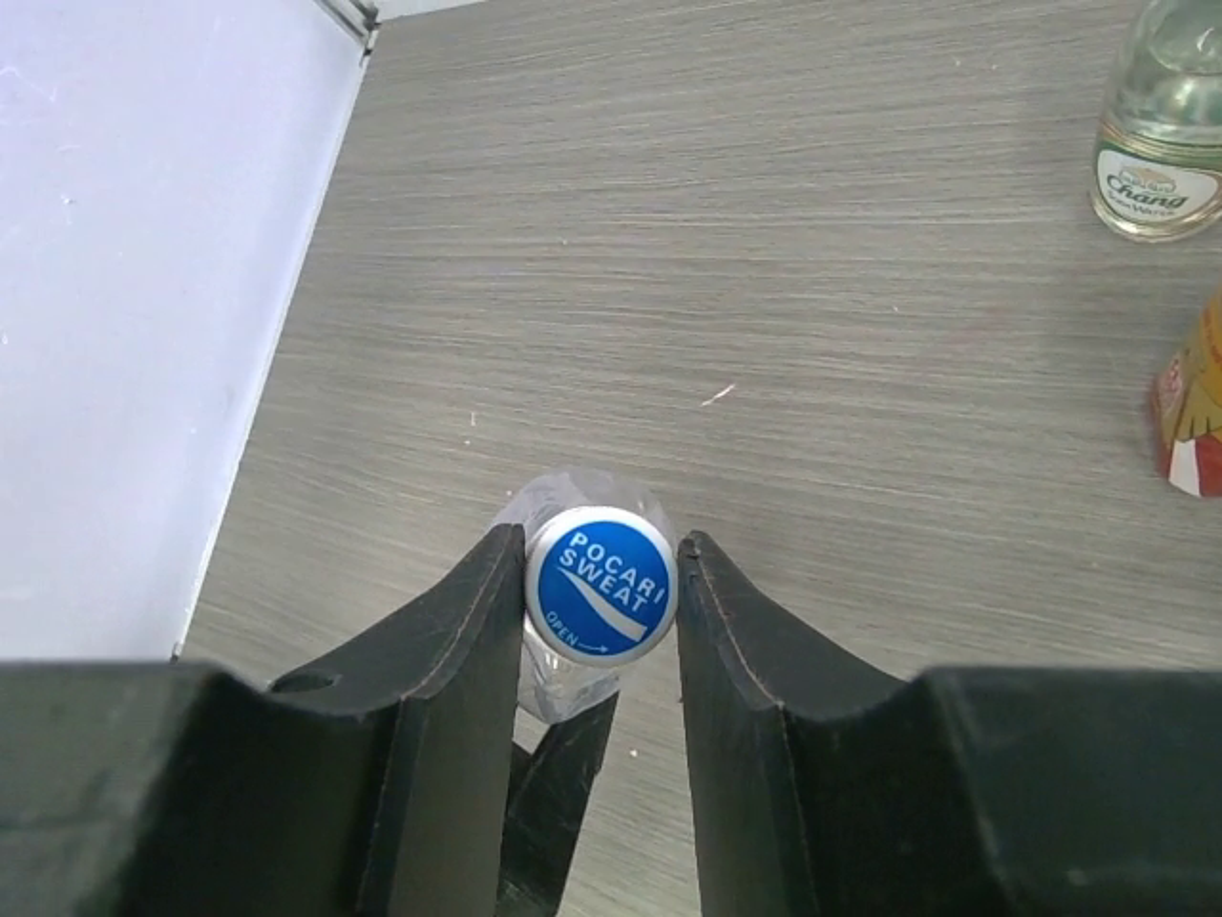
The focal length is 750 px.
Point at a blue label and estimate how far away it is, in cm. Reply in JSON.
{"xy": [604, 591], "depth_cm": 13.5}
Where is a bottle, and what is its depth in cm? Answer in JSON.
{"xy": [1156, 190], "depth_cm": 32.3}
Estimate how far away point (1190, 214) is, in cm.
33.7
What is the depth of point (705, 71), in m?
0.52
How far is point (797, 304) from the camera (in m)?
0.45
